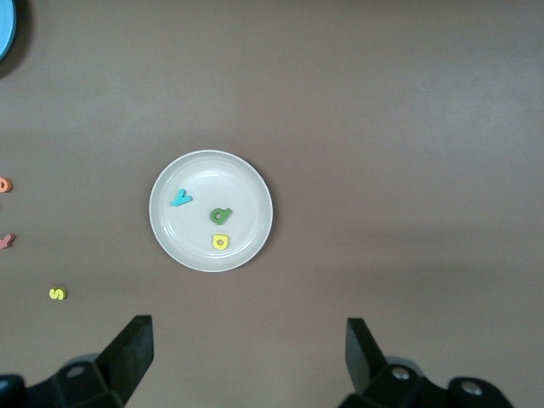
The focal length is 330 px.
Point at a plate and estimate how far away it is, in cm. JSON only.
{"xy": [210, 201], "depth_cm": 54.3}
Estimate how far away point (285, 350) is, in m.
0.585
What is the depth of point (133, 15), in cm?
50.6
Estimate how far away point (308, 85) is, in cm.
51.8
